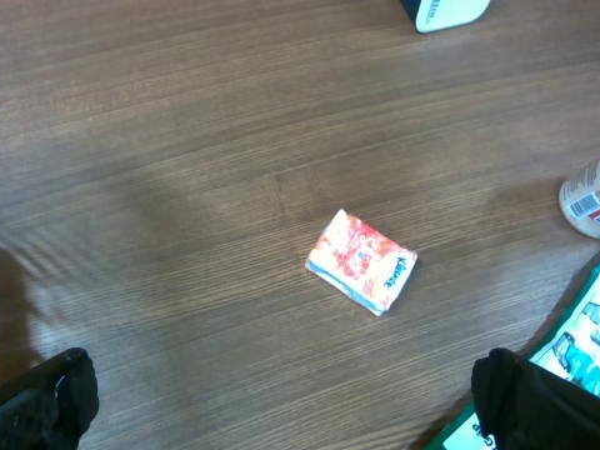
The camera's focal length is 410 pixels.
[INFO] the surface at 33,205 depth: 33.7 centimetres
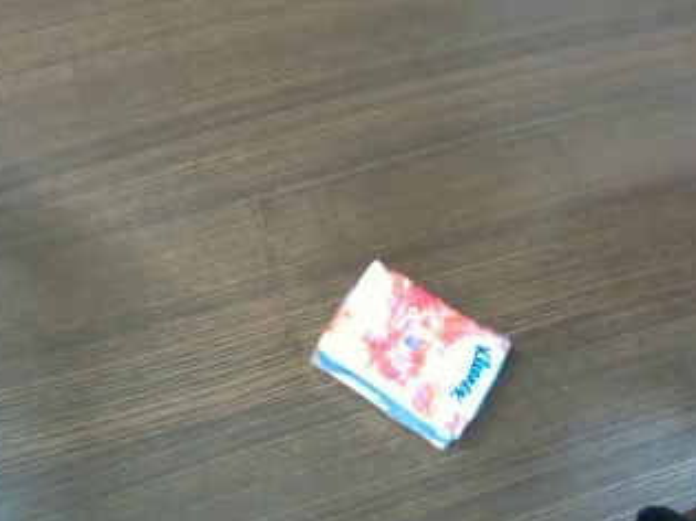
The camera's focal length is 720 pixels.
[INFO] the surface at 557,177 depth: 39.6 centimetres
